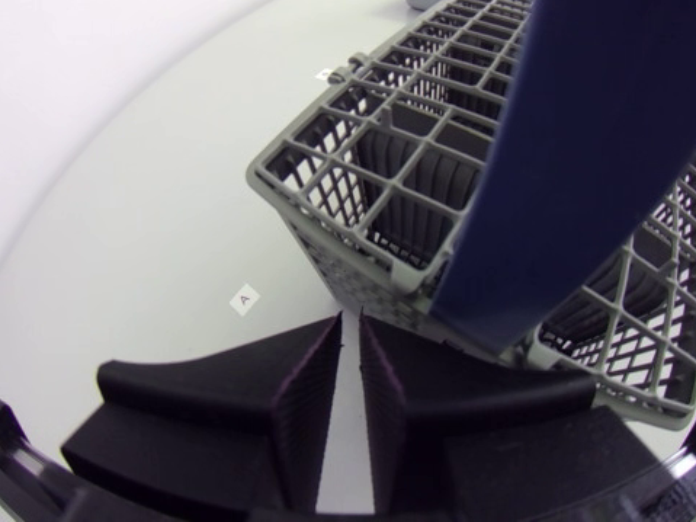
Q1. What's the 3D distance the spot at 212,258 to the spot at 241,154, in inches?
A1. 3.8 in

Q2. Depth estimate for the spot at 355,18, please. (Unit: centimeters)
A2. 34.5 cm

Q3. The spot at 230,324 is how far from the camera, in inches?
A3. 7.9 in

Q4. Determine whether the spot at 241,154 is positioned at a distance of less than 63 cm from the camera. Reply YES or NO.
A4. YES

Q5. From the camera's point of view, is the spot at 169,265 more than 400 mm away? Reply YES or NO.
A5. NO

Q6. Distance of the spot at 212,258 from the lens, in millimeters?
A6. 224 mm

